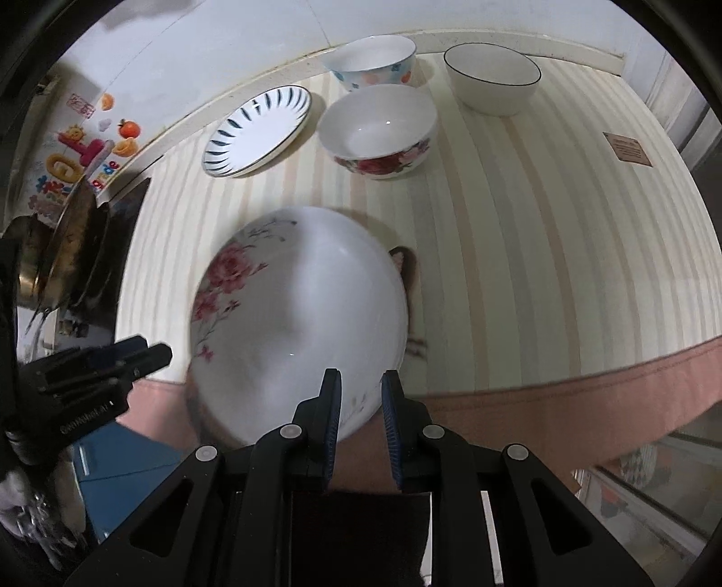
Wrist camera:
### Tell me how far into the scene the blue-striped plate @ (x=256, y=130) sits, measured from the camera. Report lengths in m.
around 0.348 metres

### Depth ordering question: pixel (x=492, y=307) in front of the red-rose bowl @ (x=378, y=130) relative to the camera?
yes

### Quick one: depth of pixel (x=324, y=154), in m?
around 0.301 metres

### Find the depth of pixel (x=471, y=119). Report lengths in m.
around 0.257 metres

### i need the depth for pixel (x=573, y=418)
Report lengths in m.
around 0.187 metres

